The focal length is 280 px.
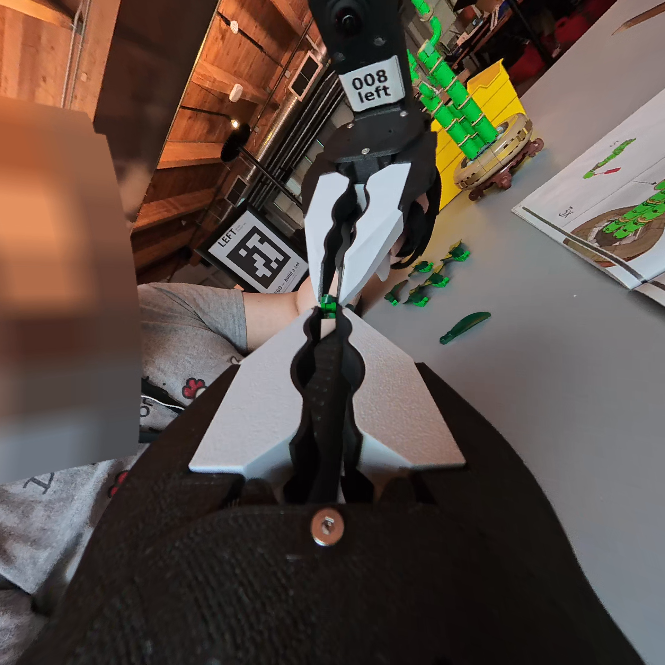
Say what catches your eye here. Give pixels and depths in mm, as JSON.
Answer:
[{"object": "yellow bin", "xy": [486, 90], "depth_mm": 404}, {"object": "open instruction booklet", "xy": [611, 223], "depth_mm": 191}, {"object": "green bamboo model", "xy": [464, 108], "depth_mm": 341}, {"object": "grey table", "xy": [539, 396], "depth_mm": 159}]

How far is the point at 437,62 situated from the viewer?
31.8 cm

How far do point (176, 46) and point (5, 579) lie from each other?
3341mm

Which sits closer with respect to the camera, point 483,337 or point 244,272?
point 483,337

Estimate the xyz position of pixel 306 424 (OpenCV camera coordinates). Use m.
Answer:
(-0.007, 0.024, 0.074)

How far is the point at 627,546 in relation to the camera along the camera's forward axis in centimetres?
10.0

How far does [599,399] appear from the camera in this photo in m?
0.14

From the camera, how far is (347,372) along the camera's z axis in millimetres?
109

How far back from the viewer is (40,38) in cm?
227.5

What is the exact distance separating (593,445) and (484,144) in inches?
15.42

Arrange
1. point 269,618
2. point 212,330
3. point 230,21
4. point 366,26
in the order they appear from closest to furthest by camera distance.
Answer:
point 269,618, point 366,26, point 212,330, point 230,21

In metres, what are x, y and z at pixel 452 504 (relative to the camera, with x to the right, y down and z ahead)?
(0.024, 0.035, 0.057)

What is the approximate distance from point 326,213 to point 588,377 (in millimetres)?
173

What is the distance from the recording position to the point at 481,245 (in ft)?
1.05

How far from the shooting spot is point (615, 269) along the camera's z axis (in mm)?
164

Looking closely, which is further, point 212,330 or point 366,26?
point 212,330

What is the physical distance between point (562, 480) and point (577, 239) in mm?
177

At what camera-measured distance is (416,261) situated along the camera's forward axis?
1.451 ft
